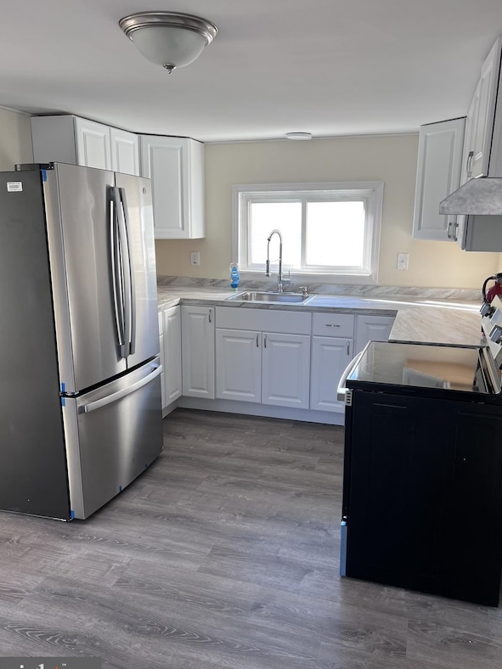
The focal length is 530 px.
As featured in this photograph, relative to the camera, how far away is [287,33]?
1.88 metres

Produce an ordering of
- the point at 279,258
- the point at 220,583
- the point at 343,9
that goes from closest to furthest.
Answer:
the point at 343,9 → the point at 220,583 → the point at 279,258

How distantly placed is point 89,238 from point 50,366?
0.62m

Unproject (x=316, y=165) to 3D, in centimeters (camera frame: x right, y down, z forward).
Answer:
(52, -135, 418)

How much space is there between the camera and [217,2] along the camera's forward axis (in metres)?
1.63

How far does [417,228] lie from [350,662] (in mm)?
2681

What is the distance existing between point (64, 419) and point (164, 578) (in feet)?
2.84

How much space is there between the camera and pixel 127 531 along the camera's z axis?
8.46 feet

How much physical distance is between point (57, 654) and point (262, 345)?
7.94 ft

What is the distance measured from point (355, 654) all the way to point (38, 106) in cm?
317

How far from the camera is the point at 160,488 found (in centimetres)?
299

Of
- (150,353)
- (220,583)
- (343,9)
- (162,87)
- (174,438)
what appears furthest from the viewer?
(174,438)

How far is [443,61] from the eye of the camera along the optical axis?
2.18 meters

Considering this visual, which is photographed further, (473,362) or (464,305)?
(464,305)

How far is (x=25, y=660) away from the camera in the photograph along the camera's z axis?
180 cm

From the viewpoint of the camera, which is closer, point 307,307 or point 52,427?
point 52,427

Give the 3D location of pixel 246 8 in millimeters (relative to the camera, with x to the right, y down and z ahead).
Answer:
(-13, -1035, 1671)

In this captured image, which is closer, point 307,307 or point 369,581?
point 369,581

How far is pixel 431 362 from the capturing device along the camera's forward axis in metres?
2.35

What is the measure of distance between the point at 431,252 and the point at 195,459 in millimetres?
2329

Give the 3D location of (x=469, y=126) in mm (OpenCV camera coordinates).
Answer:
(1169, -1116, 2805)

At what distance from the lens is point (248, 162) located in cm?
436

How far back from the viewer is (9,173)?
7.61 ft
